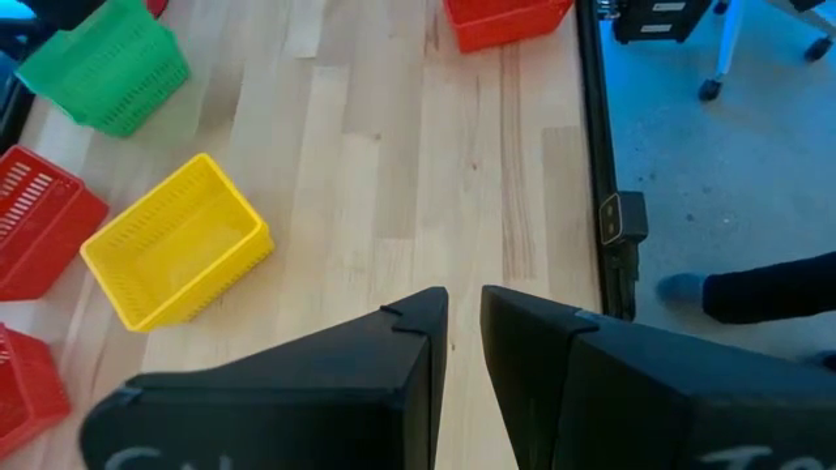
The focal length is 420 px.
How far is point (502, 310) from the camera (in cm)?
9.0
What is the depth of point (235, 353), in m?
0.443
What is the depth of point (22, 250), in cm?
49.7
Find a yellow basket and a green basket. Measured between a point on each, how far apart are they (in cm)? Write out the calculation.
Yellow basket: at (173, 252), depth: about 47.2 cm
Green basket: at (109, 69), depth: about 48.3 cm
Difference across the image: about 22.6 cm
Depth difference = 48.3 - 47.2 = 1.1 cm
Total distance = sqrt(difference across the image^2 + depth difference^2) = sqrt(22.6^2 + 1.1^2) = 22.6 cm
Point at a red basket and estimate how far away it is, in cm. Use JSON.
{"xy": [33, 397], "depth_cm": 40.2}
